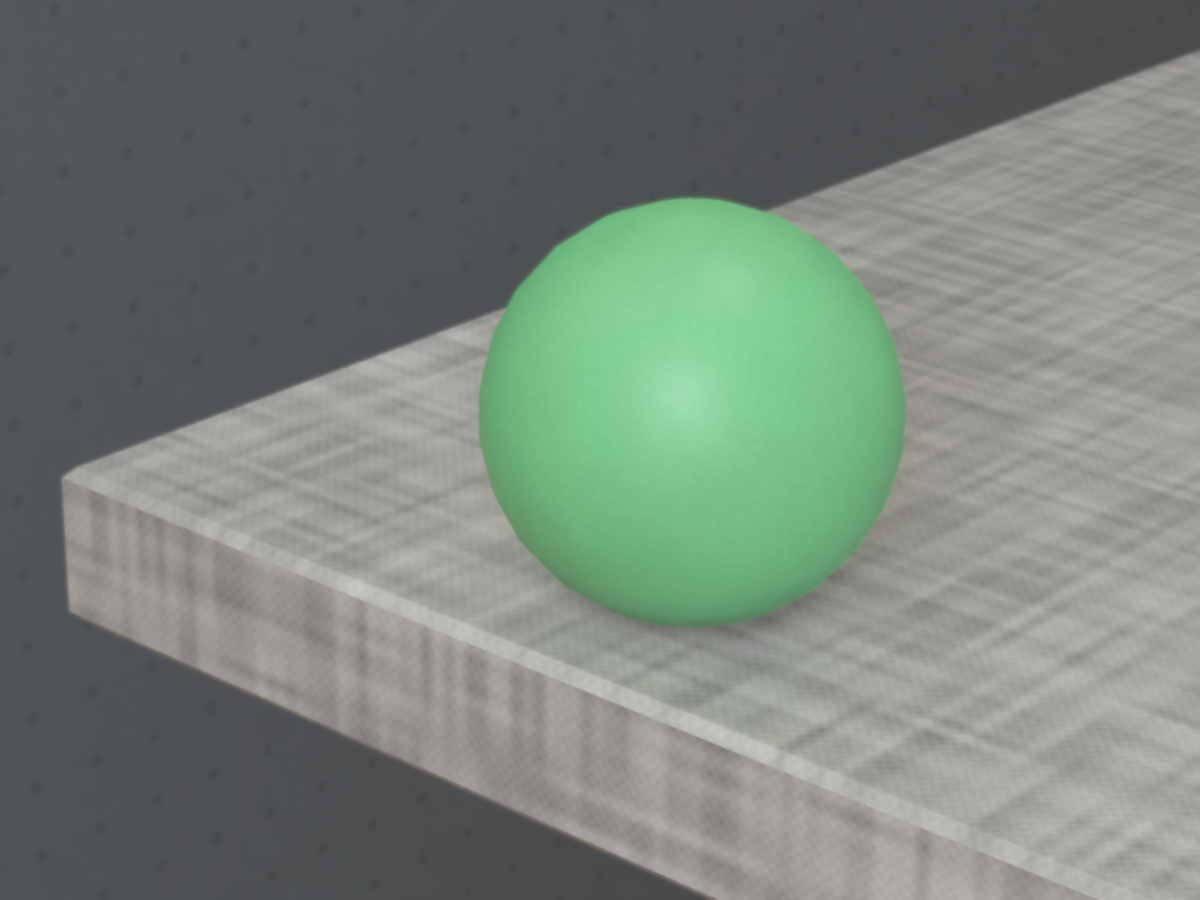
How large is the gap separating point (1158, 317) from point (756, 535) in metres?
0.192

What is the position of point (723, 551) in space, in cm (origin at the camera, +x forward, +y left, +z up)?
(48.0, -1.8, -1.5)

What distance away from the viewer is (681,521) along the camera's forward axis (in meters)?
0.476

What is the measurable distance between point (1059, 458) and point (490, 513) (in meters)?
0.104

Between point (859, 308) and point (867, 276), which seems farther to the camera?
point (867, 276)

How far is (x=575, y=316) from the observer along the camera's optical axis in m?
0.481

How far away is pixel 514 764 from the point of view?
20.11 inches

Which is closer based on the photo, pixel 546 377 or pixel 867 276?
pixel 546 377

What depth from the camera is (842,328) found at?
19.04 inches

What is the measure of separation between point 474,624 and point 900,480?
0.308 ft

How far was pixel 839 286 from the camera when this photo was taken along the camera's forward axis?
489mm

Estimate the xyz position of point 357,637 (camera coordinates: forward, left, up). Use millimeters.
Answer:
(528, 40, -31)

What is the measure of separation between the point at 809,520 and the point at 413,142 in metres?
0.560

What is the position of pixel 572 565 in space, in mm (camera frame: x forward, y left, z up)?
(491, 4, -18)

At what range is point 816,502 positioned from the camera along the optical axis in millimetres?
481

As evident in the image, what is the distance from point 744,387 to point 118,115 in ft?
1.601

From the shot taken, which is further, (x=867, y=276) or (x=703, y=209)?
(x=867, y=276)

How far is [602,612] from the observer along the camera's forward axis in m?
0.516

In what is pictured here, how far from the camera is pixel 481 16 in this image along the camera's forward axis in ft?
3.387

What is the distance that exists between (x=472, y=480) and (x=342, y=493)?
23 mm

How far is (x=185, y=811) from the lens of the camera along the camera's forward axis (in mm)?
1025
